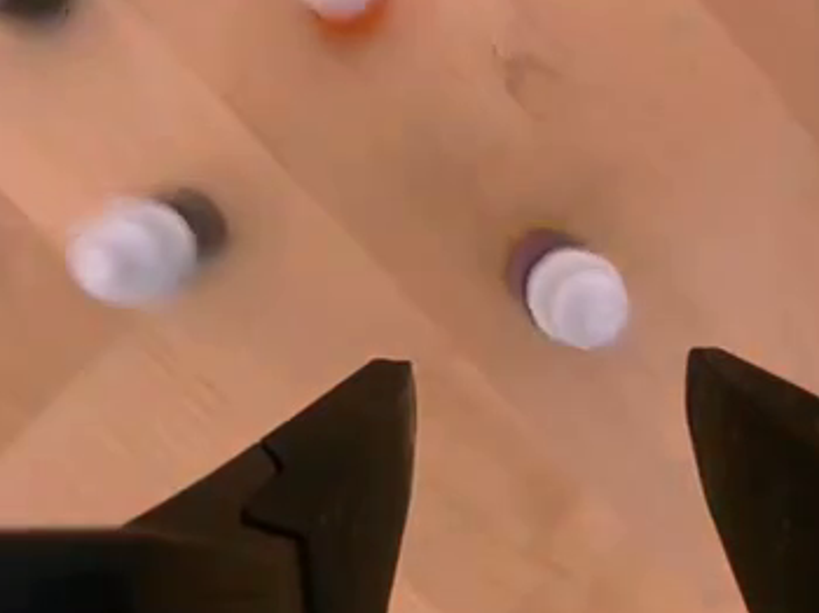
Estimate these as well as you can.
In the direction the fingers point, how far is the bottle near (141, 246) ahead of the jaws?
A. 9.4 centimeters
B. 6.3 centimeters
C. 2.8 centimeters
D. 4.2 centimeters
C.
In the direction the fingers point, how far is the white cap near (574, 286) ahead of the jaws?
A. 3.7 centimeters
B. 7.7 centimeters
A.
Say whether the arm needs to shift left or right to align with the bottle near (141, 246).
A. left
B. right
A.
